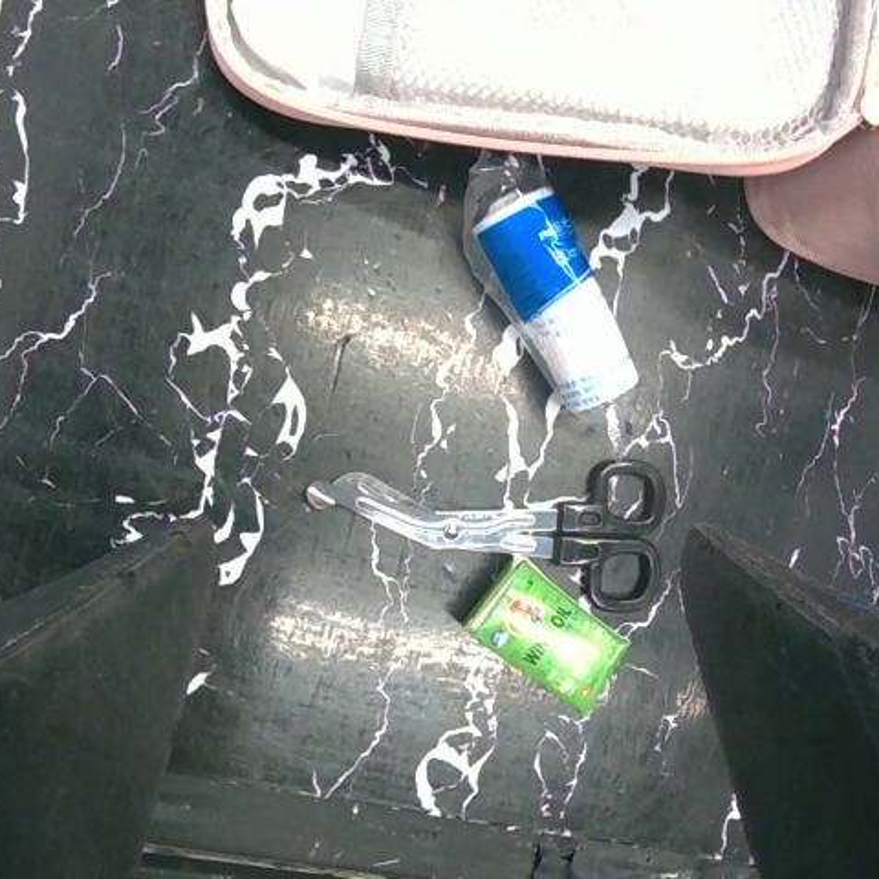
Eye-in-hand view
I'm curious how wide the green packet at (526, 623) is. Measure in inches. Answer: 1.3 in.
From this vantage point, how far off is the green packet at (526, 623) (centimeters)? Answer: 29.4 cm.
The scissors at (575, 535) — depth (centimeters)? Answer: 31.9 cm.
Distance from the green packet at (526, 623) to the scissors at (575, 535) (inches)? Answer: 1.8 in.
